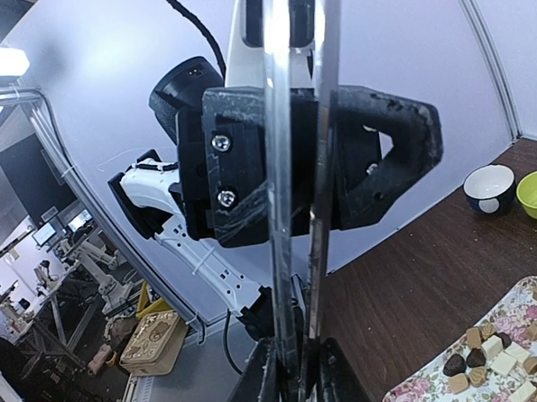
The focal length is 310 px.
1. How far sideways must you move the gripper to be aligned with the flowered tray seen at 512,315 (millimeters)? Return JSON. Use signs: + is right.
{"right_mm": 313}
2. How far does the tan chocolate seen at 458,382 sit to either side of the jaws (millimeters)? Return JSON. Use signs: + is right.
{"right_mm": 210}
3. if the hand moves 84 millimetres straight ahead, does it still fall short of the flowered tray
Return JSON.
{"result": true}
